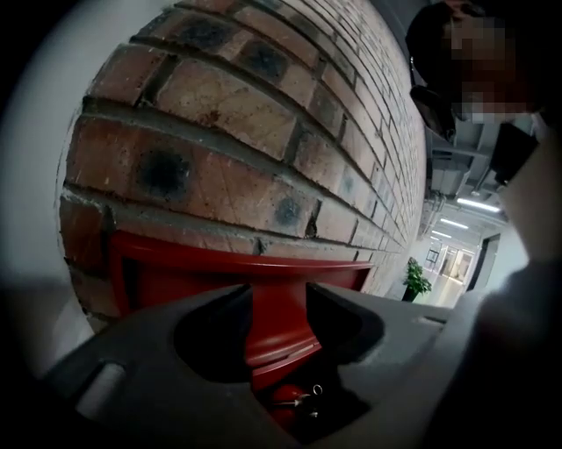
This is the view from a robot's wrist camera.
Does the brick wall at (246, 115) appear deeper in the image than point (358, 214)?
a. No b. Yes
a
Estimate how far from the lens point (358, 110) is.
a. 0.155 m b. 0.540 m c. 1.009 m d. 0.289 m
a
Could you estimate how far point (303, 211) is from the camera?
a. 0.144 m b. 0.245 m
a
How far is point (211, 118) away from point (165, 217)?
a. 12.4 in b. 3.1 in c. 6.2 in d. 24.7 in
b
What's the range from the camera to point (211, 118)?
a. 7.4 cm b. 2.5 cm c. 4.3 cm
a
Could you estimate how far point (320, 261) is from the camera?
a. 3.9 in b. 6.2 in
b
